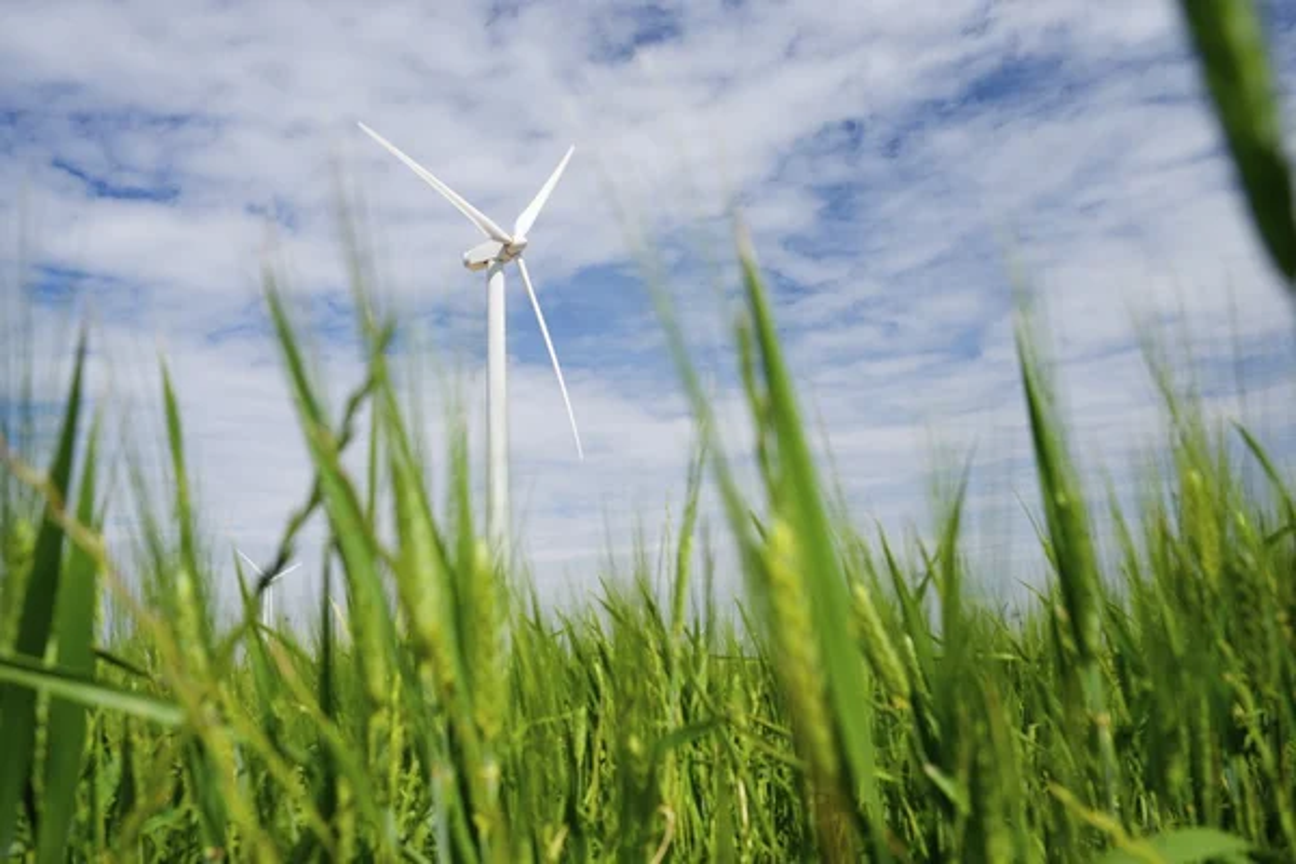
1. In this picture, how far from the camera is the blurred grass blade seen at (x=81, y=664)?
~58.1 centimetres
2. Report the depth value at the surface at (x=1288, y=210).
~47.8 centimetres
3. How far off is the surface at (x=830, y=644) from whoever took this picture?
~53.8 centimetres
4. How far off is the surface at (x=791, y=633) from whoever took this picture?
~53.4 centimetres
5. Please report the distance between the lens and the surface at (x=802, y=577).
~54.0 centimetres
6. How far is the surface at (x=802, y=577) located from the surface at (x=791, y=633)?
~2.1 centimetres
